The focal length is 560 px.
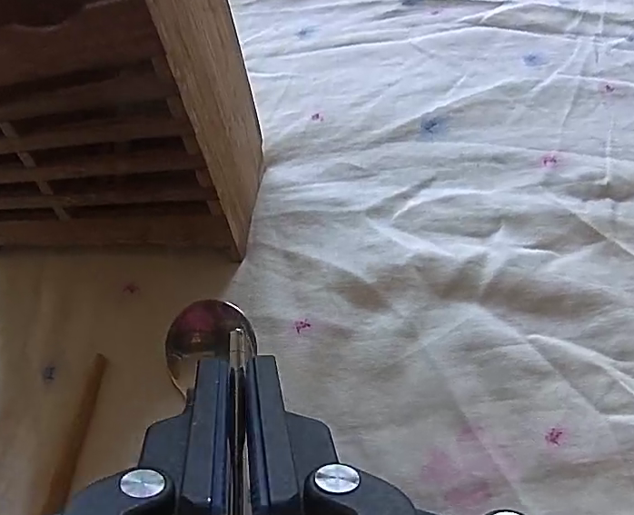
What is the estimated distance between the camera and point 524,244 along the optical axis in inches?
8.13

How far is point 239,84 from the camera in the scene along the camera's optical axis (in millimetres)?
218

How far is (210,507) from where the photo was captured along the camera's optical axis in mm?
73

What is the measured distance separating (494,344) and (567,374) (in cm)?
2.8

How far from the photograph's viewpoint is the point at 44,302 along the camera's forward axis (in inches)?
8.81

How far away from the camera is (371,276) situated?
20.9 centimetres

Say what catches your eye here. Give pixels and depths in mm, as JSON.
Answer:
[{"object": "white flowered tablecloth", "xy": [536, 168], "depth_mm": 230}, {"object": "shiny steel spoon", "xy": [209, 331], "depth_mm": 185}]

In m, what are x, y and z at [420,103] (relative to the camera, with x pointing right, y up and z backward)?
(0.052, 0.075, -0.267)

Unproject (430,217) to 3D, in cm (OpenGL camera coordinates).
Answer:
(4.6, 1.6, -22.3)

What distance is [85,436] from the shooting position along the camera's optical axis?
0.181 meters

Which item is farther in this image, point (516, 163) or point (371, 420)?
point (516, 163)

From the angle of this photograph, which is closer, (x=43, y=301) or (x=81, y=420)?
(x=81, y=420)

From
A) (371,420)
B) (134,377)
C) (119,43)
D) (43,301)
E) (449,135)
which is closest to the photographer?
(119,43)

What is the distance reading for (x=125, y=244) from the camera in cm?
23.8

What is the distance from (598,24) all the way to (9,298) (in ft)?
1.188

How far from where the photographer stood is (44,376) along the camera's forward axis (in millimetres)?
199

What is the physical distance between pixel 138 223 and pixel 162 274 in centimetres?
2.4

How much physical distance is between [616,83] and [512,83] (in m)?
0.060
